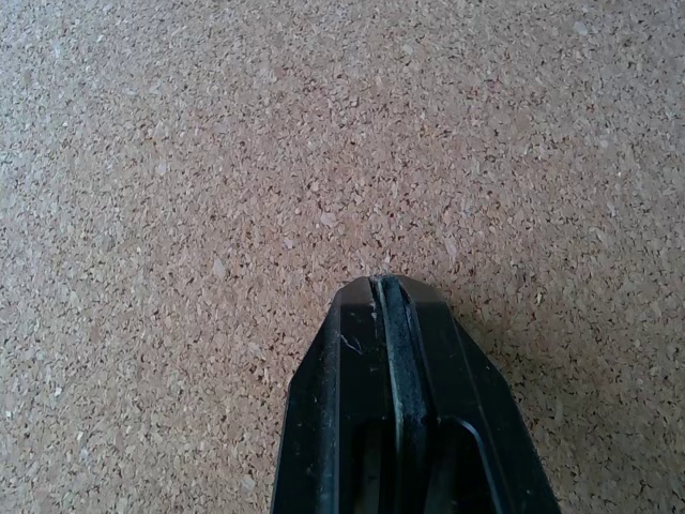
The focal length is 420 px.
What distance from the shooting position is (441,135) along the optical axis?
0.376 ft

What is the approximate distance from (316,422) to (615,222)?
0.286 ft

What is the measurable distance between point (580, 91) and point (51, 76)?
16.8 cm

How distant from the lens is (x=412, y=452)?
6.0 centimetres

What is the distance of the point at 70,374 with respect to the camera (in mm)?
114

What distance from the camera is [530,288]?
0.101m

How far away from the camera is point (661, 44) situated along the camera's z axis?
11.1 cm

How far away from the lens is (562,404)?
0.306ft

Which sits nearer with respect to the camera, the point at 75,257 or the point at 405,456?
the point at 405,456

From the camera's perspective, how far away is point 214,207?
12.0 cm

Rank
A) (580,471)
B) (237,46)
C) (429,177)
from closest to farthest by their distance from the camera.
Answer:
(580,471), (429,177), (237,46)

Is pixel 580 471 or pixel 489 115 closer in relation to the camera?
pixel 580 471

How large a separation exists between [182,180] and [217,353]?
0.172 ft

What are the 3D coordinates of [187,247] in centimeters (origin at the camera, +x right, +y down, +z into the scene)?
(-4.3, -0.3, 11.8)

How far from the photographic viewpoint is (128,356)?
11.3 centimetres

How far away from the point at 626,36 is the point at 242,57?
0.110 meters

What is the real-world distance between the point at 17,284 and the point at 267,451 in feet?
0.298

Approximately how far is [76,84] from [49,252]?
59 mm

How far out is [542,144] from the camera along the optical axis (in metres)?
0.109

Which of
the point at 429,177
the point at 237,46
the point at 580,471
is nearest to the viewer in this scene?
the point at 580,471

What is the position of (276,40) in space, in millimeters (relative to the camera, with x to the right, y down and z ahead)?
(-21, -69, 132)

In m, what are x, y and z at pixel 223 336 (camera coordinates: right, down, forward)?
(-0.031, 0.020, 0.110)

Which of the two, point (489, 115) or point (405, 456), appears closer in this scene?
point (405, 456)
